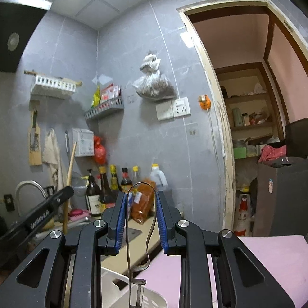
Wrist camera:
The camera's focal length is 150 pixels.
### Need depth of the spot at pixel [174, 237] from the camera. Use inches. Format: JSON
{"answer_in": 2.9}

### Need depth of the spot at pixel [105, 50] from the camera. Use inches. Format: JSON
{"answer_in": 36.1}

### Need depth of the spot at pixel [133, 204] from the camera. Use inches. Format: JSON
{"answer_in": 25.5}

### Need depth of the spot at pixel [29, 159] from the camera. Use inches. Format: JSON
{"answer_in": 20.2}

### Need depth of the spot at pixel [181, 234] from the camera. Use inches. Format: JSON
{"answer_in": 2.9}

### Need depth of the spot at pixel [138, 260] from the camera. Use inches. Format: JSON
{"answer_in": 13.3}

